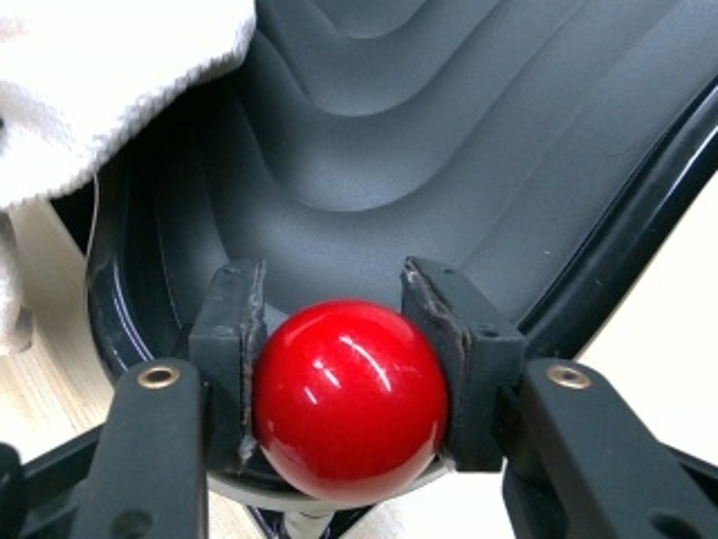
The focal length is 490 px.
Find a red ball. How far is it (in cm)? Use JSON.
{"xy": [348, 387], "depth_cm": 7.3}
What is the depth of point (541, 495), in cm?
6.5
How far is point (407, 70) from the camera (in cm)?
17.6
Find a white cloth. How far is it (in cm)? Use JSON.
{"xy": [75, 66], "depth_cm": 13.3}
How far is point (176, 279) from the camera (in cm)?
14.5
